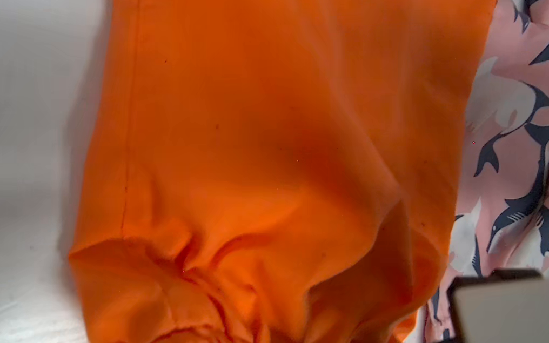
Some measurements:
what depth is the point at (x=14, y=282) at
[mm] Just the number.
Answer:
114
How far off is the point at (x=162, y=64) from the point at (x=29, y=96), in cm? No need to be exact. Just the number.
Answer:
5
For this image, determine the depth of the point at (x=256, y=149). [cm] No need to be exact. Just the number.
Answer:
16
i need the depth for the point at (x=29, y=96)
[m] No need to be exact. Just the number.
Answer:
0.12
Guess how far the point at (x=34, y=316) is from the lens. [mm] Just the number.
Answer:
120
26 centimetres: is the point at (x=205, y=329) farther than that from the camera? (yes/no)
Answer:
No.
